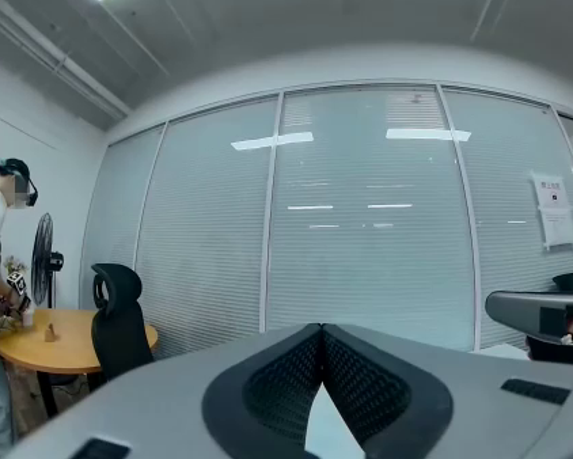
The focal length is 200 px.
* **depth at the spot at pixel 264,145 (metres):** 1.3
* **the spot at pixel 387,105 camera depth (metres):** 1.1
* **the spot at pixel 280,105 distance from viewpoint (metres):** 1.3
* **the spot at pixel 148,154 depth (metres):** 1.7
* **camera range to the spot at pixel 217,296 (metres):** 1.2
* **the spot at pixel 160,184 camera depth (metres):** 1.5
